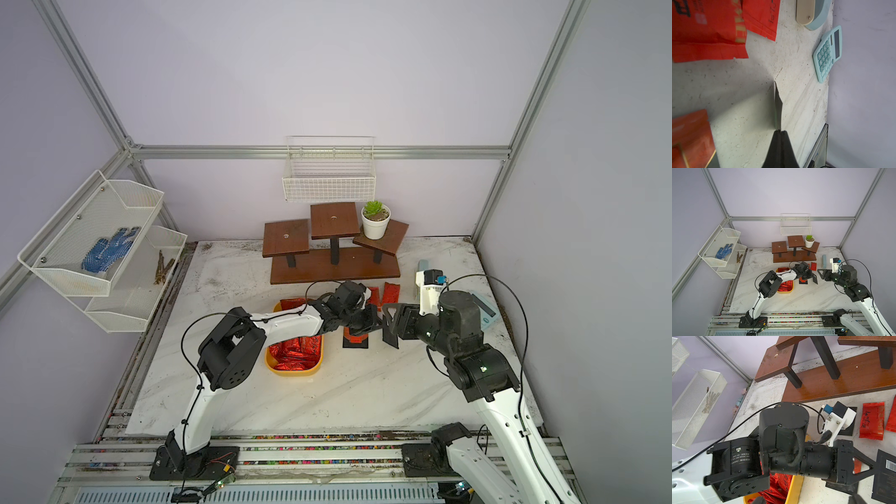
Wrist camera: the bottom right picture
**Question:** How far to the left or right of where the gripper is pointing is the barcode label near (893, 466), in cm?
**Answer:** right by 18.6

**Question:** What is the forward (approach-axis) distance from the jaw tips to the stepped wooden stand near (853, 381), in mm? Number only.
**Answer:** 409

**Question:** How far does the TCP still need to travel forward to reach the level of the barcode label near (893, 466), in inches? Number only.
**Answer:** 7.0

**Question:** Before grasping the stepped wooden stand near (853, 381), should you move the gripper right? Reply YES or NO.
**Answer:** YES

